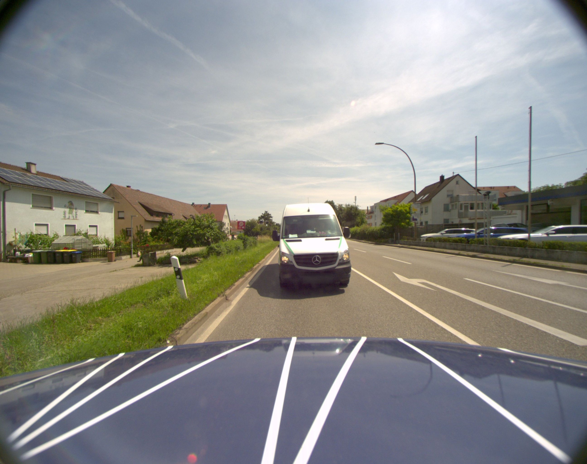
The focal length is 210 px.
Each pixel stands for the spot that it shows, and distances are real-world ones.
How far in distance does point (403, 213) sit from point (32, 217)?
119 feet

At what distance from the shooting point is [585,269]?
7243mm

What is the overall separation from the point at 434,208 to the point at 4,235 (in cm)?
5527

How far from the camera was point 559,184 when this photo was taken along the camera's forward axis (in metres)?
39.4

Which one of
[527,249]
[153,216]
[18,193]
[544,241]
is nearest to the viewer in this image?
[527,249]

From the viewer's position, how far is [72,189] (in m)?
23.5

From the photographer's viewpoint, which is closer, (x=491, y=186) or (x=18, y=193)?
(x=18, y=193)

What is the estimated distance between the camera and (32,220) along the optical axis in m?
19.2

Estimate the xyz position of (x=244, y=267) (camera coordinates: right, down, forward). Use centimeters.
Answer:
(-218, 143, 891)

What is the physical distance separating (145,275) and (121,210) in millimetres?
30137

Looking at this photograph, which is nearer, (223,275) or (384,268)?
(223,275)

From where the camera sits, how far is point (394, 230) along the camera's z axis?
2445 centimetres

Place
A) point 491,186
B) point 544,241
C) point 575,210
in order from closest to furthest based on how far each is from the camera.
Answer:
point 544,241, point 575,210, point 491,186

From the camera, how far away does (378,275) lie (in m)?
7.54

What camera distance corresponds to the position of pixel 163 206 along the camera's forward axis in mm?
42560

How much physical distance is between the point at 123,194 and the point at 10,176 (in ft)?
49.7

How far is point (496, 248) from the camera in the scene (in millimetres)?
10959

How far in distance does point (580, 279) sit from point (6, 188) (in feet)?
116

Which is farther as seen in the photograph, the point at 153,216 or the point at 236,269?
the point at 153,216

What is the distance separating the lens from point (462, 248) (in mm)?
13140

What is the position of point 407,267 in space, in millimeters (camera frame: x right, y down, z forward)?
(4959, 1448, 9094)

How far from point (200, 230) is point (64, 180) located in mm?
24049

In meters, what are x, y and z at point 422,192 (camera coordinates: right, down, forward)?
(29.21, -9.45, 46.93)
